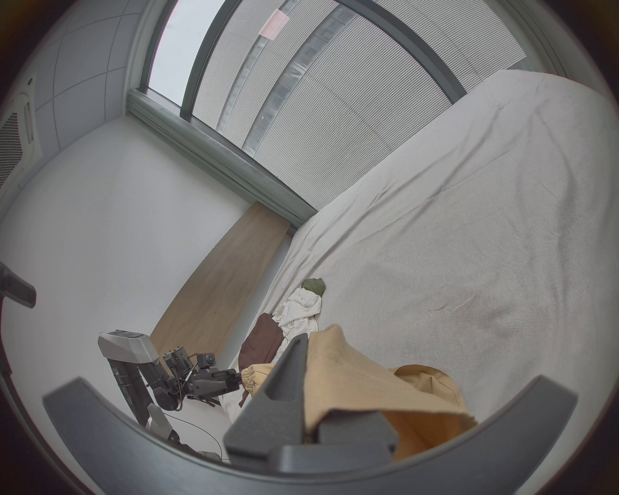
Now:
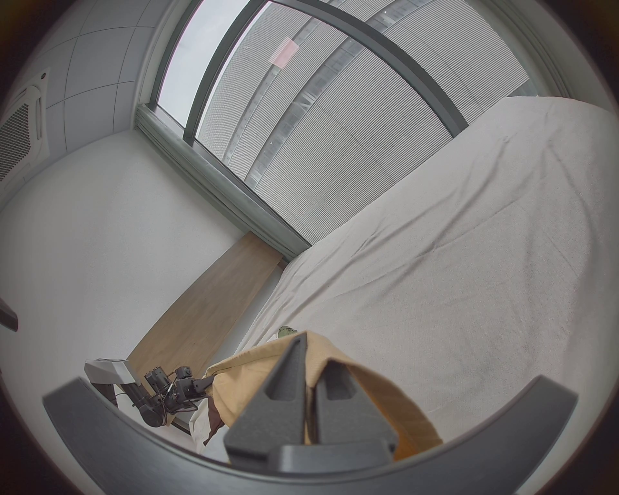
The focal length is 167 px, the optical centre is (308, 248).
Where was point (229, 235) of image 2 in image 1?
[237, 207]
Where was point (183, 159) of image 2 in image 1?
[183, 136]
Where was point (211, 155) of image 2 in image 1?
[211, 130]
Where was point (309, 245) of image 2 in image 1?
[316, 210]
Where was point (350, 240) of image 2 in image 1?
[361, 198]
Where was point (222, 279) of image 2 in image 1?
[236, 248]
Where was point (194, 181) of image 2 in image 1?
[196, 157]
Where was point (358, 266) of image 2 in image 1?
[374, 215]
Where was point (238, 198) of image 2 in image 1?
[244, 169]
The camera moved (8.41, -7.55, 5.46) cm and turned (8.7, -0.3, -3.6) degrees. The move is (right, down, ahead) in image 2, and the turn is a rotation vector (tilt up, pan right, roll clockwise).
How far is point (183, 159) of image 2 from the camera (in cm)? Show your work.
In image 1: (183, 136)
Lens distortion: too large to triangulate
Depth by eye ≈ 115.5 cm
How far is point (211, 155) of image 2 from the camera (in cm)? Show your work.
In image 1: (211, 130)
Lens distortion: too large to triangulate
Depth by eye ≈ 130.6 cm
